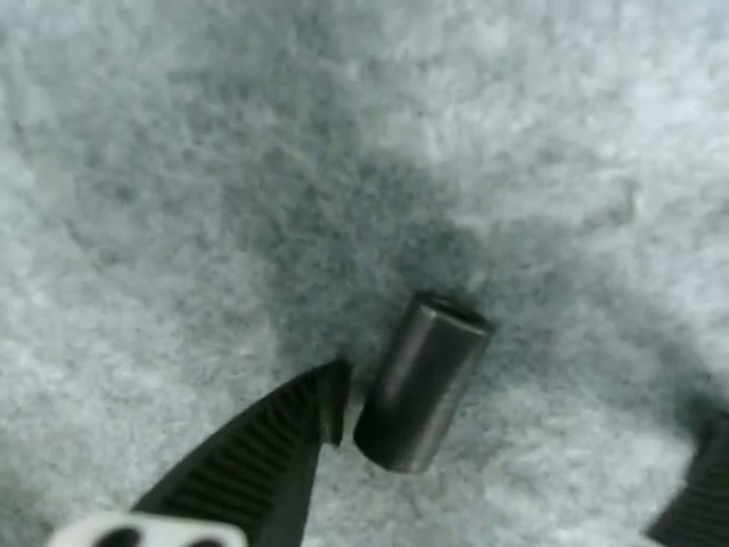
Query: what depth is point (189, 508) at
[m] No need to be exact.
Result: 0.08
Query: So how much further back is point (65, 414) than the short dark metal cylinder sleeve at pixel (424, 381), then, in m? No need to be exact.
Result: 0.02
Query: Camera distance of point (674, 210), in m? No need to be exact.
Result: 0.10
